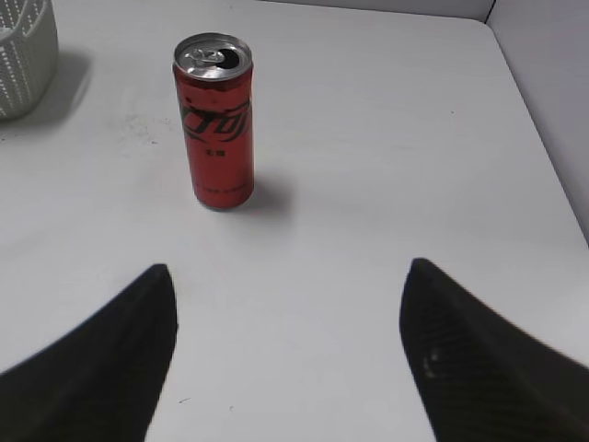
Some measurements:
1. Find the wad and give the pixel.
This photo doesn't show any wad.
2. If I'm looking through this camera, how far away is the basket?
Close to 46.5 cm.
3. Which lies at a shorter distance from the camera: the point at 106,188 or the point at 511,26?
That's the point at 106,188.
